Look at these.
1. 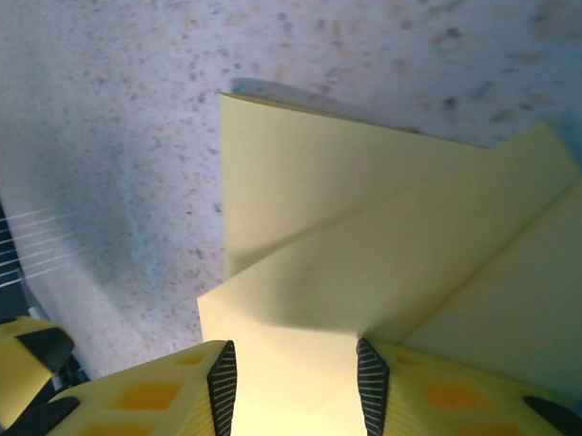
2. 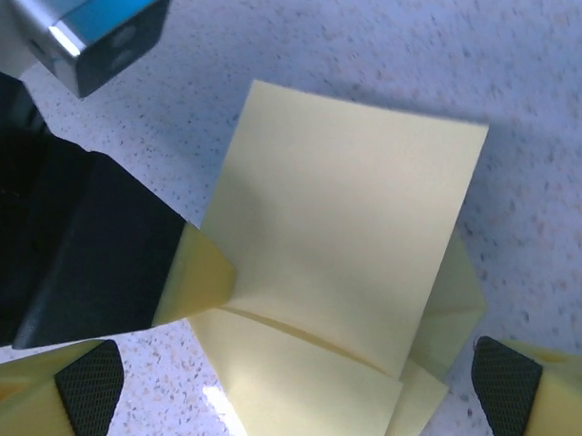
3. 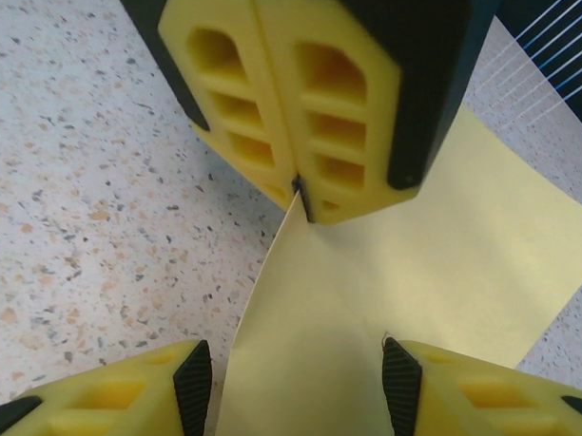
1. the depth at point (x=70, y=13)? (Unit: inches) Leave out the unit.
6.2
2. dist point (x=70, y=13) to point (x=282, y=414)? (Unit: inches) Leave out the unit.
7.0
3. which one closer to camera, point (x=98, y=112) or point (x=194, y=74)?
point (x=194, y=74)
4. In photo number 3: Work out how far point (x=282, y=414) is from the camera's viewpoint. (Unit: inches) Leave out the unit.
4.3
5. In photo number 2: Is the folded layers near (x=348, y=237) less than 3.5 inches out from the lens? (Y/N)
N
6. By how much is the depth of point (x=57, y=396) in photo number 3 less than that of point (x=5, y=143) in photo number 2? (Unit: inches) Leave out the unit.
0.9
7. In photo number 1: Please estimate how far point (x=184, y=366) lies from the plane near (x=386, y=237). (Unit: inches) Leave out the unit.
1.9
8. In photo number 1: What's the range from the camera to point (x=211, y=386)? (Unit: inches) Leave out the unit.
2.9
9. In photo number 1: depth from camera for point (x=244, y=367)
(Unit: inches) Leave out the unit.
5.6
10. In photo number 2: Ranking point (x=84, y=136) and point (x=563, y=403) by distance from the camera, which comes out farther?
point (x=84, y=136)
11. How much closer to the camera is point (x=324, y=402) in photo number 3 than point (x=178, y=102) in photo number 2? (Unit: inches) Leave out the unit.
7.0
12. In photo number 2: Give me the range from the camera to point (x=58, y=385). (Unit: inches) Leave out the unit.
2.8
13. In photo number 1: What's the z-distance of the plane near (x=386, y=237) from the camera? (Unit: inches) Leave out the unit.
3.1
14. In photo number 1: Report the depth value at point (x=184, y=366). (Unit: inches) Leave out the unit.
2.9
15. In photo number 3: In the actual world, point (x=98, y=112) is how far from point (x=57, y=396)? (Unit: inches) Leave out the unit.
4.3
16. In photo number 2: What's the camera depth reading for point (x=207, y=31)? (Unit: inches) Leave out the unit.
12.2
